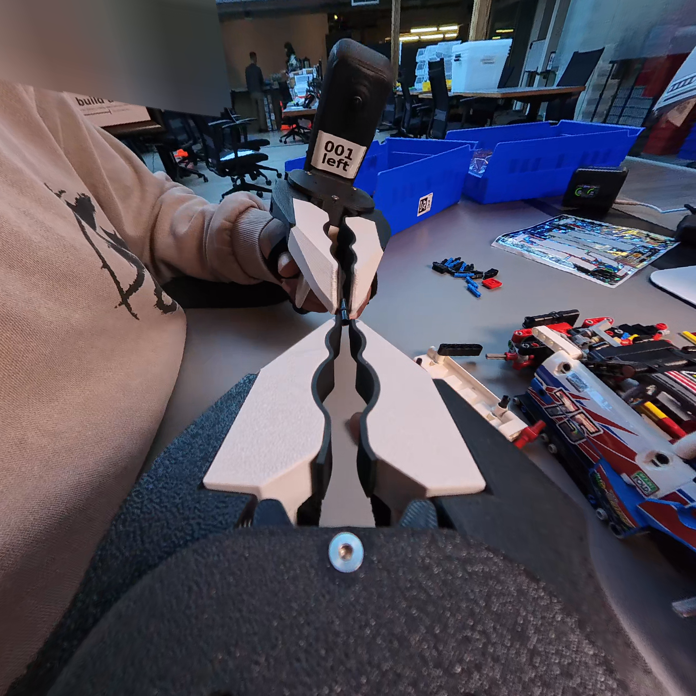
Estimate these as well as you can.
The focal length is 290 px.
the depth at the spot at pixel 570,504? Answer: 16.7 centimetres
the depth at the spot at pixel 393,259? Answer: 42.4 centimetres
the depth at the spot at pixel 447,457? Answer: 7.0 centimetres
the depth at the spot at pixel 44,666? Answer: 4.1 centimetres
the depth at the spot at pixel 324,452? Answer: 7.2 centimetres
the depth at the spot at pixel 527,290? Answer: 34.1 centimetres
